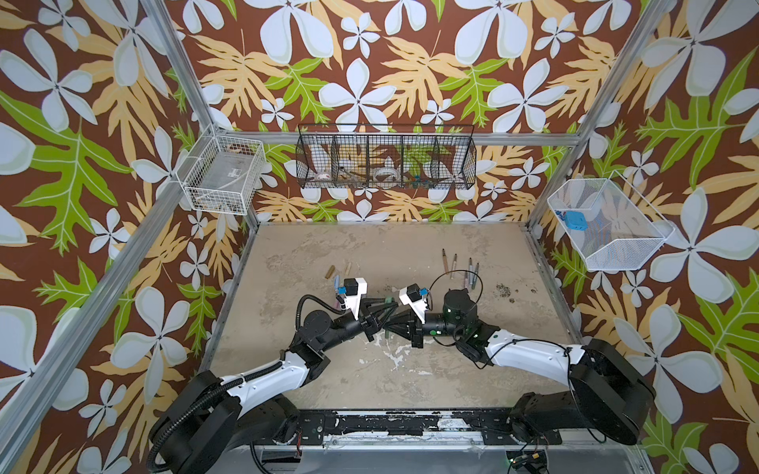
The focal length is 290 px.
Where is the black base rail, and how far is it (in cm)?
(336, 426), 76.3 cm
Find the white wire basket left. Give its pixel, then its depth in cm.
(224, 173), 87.3 cm
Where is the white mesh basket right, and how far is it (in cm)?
(607, 222), 84.8 cm
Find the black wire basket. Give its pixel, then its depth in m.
(386, 157), 1.001 m
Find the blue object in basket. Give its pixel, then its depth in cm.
(574, 220), 87.1 cm
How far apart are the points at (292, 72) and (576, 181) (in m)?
0.98
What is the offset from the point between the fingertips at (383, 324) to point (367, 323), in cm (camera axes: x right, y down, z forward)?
-3.6, -2.5, -9.2
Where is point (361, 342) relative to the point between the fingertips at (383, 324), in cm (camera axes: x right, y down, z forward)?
-6.6, 9.7, 16.6
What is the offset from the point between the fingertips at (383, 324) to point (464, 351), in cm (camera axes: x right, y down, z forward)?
18.1, 3.9, -8.9
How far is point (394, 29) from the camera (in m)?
0.73
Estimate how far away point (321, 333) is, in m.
0.58
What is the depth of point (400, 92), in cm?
84.5
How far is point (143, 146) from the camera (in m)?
0.67
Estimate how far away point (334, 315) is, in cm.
69.1
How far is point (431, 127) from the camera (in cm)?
92.4
